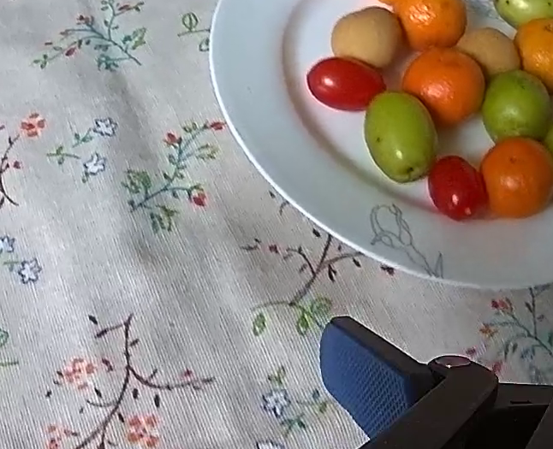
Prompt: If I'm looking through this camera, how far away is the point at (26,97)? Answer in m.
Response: Around 0.248m.

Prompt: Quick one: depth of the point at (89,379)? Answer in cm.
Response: The depth is 19.7cm.

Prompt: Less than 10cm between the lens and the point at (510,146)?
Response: no

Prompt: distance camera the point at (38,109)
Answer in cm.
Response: I'd estimate 24.4cm.

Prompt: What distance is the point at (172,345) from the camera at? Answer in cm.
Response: Its depth is about 20.6cm.

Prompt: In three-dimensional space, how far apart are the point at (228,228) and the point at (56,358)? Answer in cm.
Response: That's roughly 7.5cm.

